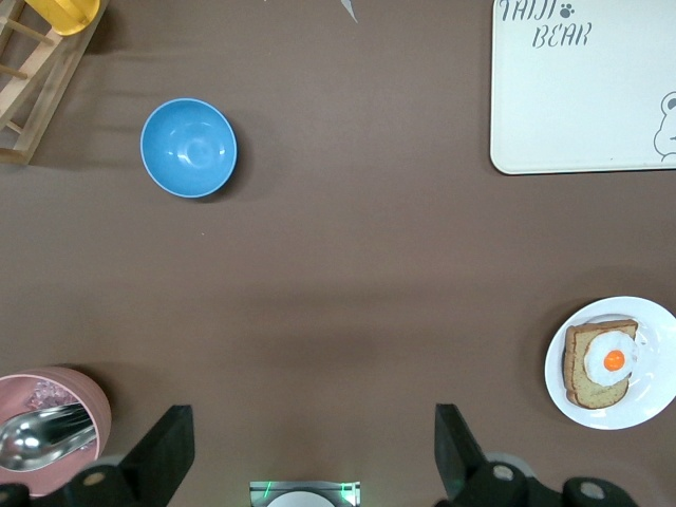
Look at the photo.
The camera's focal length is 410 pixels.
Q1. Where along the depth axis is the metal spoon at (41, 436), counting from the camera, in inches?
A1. ~24.3 in

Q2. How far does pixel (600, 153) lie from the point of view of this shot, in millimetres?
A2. ~603 mm

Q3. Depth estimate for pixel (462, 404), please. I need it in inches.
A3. ~26.6 in

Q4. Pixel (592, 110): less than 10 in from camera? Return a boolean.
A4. false

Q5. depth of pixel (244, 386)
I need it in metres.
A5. ~0.675 m

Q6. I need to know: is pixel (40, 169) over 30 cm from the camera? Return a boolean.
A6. true

